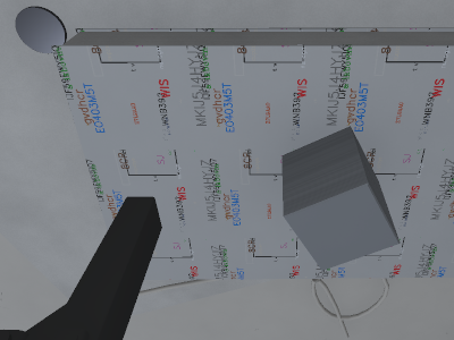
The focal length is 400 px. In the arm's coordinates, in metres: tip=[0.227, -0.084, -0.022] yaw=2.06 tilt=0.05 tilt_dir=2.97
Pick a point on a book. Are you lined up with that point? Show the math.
Book: pixel (292, 94)
Going straight down, the gripper lands at: (304, 108)
Error right in the image ≈ -0.006 m
Error up in the image ≈ 0.008 m
Image right, in the arm's axes = (cos(yaw), sin(yaw)) = (cos(2.06), sin(2.06)) = (-0.470, 0.883)
Image up, in the arm's axes = (-sin(yaw), cos(yaw)) = (-0.883, -0.470)
Move = error right * image right + error up * image up = -0.006 * (-0.470, 0.883) + 0.008 * (-0.883, -0.470) = (-0.004, -0.009) m
Goal = tip + move = (0.227, -0.084) + (-0.004, -0.009) = (0.223, -0.093) m
Length of the move = sqrt((-0.004)^2 + (-0.009)^2) = 0.010 m
Lined up (within 0.02 m)? 0.010 < 0.02, so yes
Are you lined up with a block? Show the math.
Block: pixel (335, 201)
Going straight down, the gripper lands at: (304, 108)
Error right in the image ≈ 0.010 m
Error up in the image ≈ -0.019 m
Image right, in the arm's axes = (cos(yaw), sin(yaw)) = (cos(2.06), sin(2.06)) = (-0.470, 0.883)
Image up, in the arm's axes = (-sin(yaw), cos(yaw)) = (-0.883, -0.470)
Move = error right * image right + error up * image up = 0.010 * (-0.470, 0.883) + (-0.019) * (-0.883, -0.470) = (0.012, 0.018) m
Goal = tip + move = (0.227, -0.084) + (0.012, 0.018) = (0.239, -0.066) m
Length of the move = sqrt(0.012^2 + 0.018^2) = 0.022 m
Lined up (within 0.02 m)? 0.022 >= 0.02, so no
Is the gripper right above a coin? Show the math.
Coin: pixel (40, 28)
Going straight down, the gripper lands at: (304, 108)
Error right in the image ≈ -0.130 m
Error up in the image ≈ 0.034 m
Image right, in the arm's axes = (cos(yaw), sin(yaw)) = (cos(2.06), sin(2.06)) = (-0.470, 0.883)
Image up, in the arm's axes = (-sin(yaw), cos(yaw)) = (-0.883, -0.470)
Move = error right * image right + error up * image up = -0.130 * (-0.470, 0.883) + 0.034 * (-0.883, -0.470) = (0.031, -0.131) m
Goal = tip + move = (0.227, -0.084) + (0.031, -0.131) = (0.258, -0.215) m
Length of the move = sqrt(0.031^2 + (-0.131)^2) = 0.135 m
Lined up (within 0.02 m)? 0.135 >= 0.02, so no
